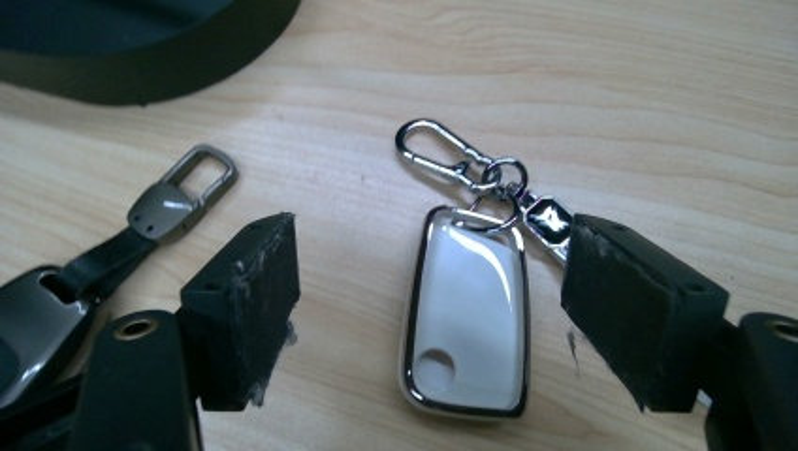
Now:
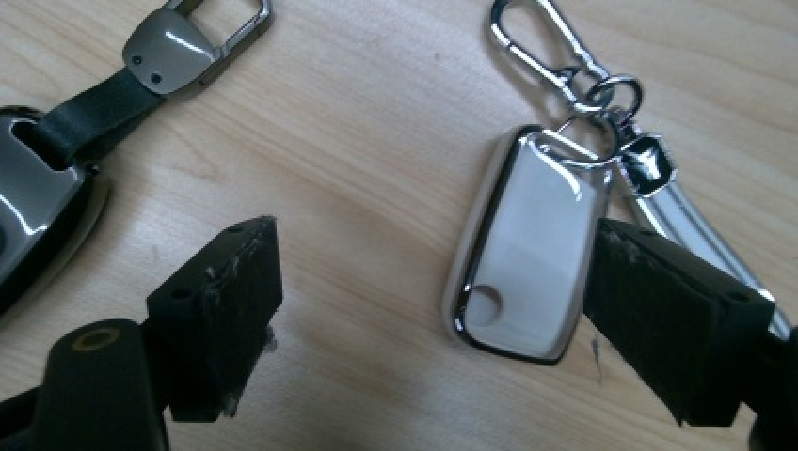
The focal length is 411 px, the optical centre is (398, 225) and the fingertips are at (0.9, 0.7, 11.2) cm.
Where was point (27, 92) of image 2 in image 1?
[55, 257]
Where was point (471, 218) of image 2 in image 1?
[411, 293]
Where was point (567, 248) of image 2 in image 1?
[501, 302]
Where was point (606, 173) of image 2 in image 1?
[516, 233]
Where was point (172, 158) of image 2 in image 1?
[162, 290]
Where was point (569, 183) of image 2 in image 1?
[487, 246]
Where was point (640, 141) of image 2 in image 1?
[539, 204]
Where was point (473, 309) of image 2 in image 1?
[426, 375]
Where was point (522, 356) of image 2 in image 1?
[486, 410]
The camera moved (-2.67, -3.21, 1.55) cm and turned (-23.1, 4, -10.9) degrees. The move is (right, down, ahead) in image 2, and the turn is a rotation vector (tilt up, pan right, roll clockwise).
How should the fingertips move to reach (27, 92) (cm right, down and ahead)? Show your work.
In image 1: (55, 257)
Lens distortion: small
With the camera's turn undone = (55, 257) rotated by (23.1, -4, 10.9) degrees = (-14, 1)
Disparity in y = 1 - 92 = -91 px
Pixels from centre = 1 - 225 = -224 px
Depth = (focal length · move down - pixels from centre · move ahead) / disparity = (411 · (-3.21) - (-224) · 1.55) / (-91) = (-1319.31 - (-347.2)) / (-91) = -972.11 / (-91) = 10.7 cm
Right of the camera = (x - centre x) · depth / focal length = (27 - 398) · 10.7 / 411 = -9.7 cm
Down from the camera = (y - centre y) · depth / focal length = (92 - 225) · 10.7 / 411 = -3.5 cm
From the fingertips = (right, down, depth) - fingertips = (-9.7, -3.5, 10.7) - (0.9, 0.7, 11.2) = (-10.6, -4.2, -0.5) cm
Between the fingers? no
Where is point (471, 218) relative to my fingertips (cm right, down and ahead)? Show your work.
In image 1: (411, 293)
Lens distortion: small
With the camera's turn undone = (411, 293) rotated by (23.1, -4, 10.9) degrees = (385, 124)
Disparity in y = 124 - 218 = -94 px
Pixels from centre = 124 - 225 = -101 px
Depth = (focal length · move down - pixels from centre · move ahead) / disparity = (411 · (-3.21) - (-101) · 1.55) / (-94) = (-1319.31 - (-156.55)) / (-94) = -1162.76 / (-94) = 12.4 cm
Right of the camera = (x - centre x) · depth / focal length = (471 - 398) · 12.4 / 411 = 2.2 cm
Down from the camera = (y - centre y) · depth / focal length = (218 - 225) · 12.4 / 411 = -0.2 cm
From the fingertips = (right, down, depth) - fingertips = (2.2, -0.2, 12.4) - (0.9, 0.7, 11.2) = (1.3, -0.9, 1.2) cm
Between the fingers? maybe
